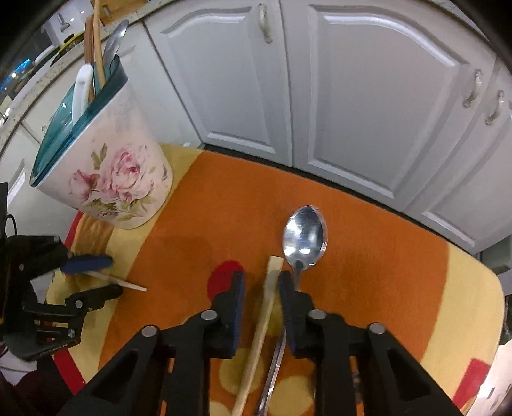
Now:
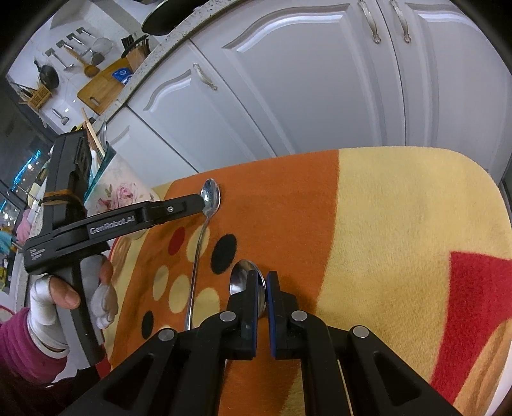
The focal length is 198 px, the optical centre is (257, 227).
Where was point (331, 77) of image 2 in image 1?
[403, 100]
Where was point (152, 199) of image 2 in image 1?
[165, 178]
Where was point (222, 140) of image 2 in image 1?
[240, 97]
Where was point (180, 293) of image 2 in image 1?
[242, 373]
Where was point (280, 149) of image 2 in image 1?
[302, 133]
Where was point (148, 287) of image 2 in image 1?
hidden
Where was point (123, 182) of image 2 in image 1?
[129, 143]
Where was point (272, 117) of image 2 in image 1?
[315, 100]
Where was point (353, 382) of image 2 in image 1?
on the gripper
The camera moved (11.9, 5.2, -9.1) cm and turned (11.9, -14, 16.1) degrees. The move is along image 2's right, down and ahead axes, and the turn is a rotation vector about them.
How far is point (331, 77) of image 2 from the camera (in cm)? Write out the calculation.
Same point in image 1: (403, 100)
Lens distortion: too large to triangulate
Estimated depth ≈ 33.9 cm
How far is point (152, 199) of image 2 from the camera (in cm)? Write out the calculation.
Same point in image 1: (165, 178)
Lens distortion: too large to triangulate
Estimated depth ≈ 28.2 cm
